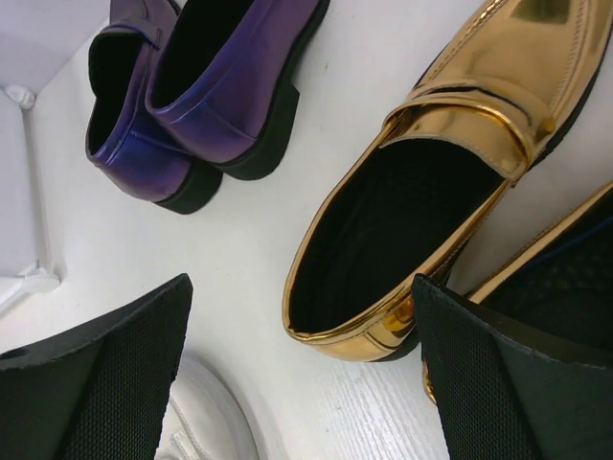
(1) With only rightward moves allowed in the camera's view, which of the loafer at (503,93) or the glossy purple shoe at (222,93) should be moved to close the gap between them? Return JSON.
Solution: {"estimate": "the glossy purple shoe"}
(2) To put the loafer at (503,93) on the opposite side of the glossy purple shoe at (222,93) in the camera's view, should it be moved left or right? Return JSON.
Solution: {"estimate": "left"}
